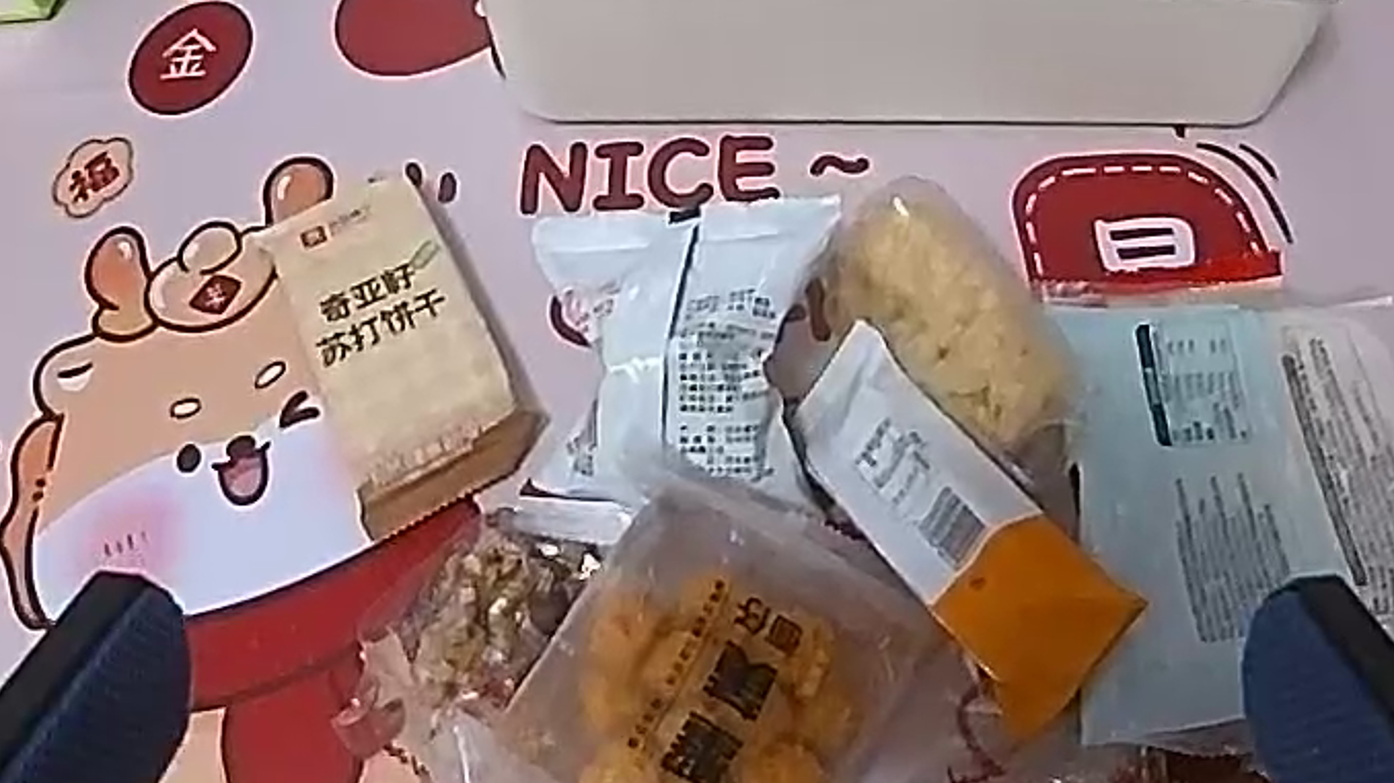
which way would the beige cracker packet seen at (408, 373) have to go, left or right, to be in the middle of the frame horizontally? -> right
Would you say the beige cracker packet seen at (408, 373) is narrower than 4 inches? -> yes
